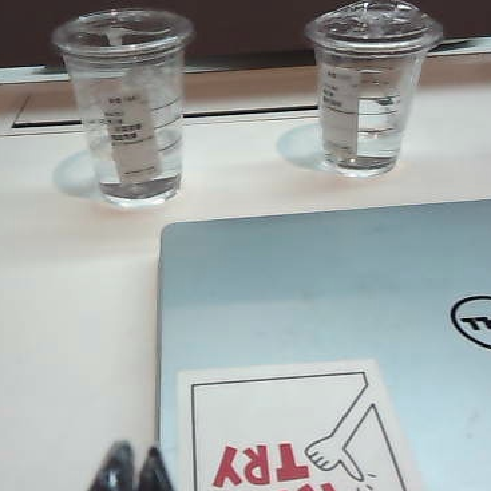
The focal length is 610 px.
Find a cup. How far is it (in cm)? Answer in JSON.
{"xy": [122, 54], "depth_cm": 38.3}
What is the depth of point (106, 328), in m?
0.34
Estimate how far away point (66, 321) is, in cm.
34.6
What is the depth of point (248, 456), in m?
0.24
